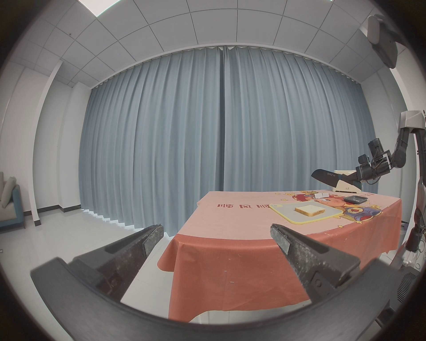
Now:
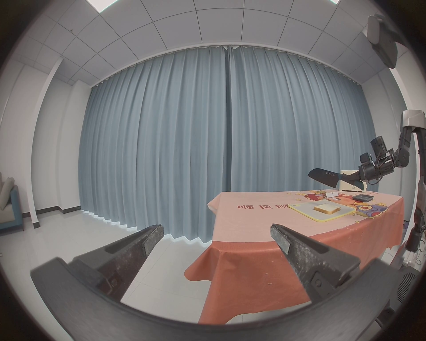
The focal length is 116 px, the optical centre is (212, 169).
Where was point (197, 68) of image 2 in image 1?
[192, 69]
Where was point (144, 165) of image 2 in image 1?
[140, 165]
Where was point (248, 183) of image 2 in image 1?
[241, 183]
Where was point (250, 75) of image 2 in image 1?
[244, 75]
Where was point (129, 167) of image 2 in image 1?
[127, 167]
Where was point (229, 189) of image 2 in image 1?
[222, 189]
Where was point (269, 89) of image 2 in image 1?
[263, 89]
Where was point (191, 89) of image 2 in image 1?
[186, 90]
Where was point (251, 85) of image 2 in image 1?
[246, 86]
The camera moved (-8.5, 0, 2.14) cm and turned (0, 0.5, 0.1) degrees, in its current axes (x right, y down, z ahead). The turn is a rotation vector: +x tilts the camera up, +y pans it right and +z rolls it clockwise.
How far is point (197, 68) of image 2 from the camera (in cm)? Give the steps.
In image 1: (192, 69)
Lens distortion: too large to triangulate
Depth ≈ 129.6 cm
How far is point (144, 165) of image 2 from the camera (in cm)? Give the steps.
In image 1: (140, 165)
Lens distortion: too large to triangulate
Depth ≈ 135.5 cm
